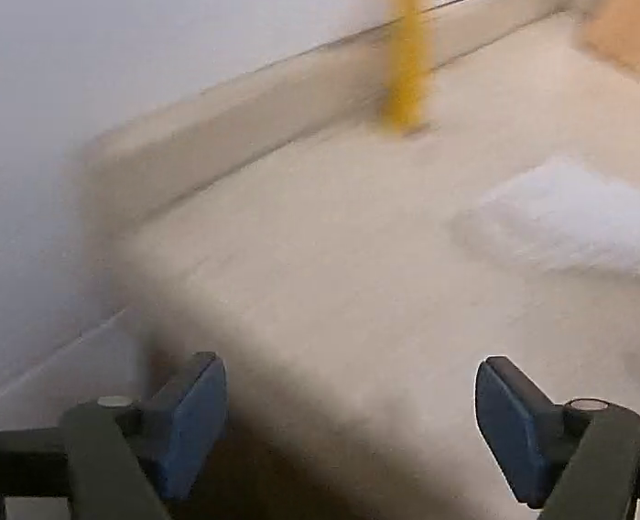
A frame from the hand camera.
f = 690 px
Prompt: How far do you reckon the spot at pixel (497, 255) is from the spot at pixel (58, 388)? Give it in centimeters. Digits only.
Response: 23.2

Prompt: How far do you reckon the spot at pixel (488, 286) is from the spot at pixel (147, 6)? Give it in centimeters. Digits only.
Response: 19.0

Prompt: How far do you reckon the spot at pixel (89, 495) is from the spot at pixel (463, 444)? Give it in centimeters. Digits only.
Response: 18.6

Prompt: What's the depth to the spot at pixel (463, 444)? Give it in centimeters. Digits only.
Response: 23.9

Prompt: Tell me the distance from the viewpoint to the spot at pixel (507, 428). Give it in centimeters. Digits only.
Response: 11.3

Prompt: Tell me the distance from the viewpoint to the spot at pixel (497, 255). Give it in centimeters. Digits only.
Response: 32.0

